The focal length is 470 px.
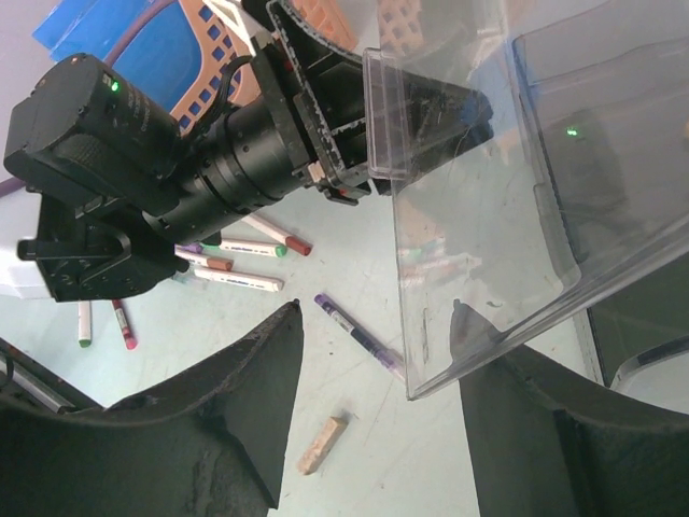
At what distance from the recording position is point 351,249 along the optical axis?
49.4cm

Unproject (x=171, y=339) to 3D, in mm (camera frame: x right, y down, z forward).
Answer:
(-200, 95, 557)

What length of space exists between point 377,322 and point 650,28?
1.059 ft

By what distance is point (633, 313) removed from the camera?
0.35m

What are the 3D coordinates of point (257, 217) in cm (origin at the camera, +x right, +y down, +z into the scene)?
(-10.2, -4.9, 56.3)

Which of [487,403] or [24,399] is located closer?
[487,403]

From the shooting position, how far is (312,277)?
502mm

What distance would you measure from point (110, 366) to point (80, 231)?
0.36 metres

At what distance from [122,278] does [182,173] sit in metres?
0.09

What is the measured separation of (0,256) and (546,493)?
308 millimetres

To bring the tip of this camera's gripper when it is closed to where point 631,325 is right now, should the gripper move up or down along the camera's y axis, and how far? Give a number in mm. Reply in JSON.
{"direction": "down", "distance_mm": 37}

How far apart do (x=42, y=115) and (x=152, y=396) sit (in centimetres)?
20.3

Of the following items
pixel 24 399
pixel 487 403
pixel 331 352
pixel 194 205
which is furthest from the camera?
pixel 24 399

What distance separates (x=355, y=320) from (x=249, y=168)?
23.9 centimetres

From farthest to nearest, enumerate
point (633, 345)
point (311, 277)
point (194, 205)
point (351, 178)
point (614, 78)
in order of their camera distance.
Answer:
point (311, 277) → point (633, 345) → point (614, 78) → point (194, 205) → point (351, 178)

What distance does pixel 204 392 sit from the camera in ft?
0.27

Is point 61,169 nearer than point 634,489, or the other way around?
point 634,489

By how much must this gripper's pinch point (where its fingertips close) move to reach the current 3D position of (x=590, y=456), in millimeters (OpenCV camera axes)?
(18, 6, -97)

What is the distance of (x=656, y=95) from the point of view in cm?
31.1

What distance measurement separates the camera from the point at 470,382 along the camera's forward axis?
0.12 meters

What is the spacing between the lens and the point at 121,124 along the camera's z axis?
0.22m

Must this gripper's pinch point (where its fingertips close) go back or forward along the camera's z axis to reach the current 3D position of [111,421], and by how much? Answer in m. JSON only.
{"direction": "back", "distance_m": 0.089}

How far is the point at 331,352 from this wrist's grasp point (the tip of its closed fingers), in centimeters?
32.1

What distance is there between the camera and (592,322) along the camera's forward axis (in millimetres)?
363

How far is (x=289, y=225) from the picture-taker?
0.54 m

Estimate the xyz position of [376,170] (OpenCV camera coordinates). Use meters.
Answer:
(0.015, -0.041, 0.219)

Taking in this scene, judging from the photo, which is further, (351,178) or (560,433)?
(351,178)
